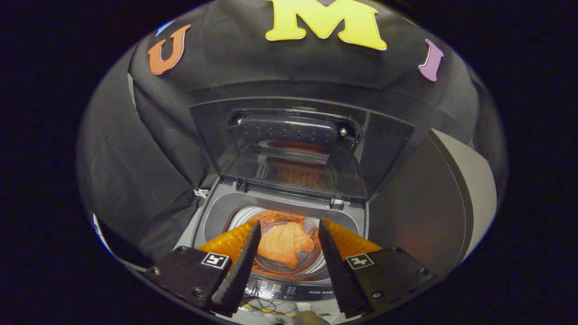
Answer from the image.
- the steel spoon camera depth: not visible
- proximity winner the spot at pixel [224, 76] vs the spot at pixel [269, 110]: the spot at pixel [269, 110]
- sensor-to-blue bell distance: not in view
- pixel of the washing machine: [289, 212]
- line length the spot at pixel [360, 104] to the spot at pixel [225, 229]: 62 cm
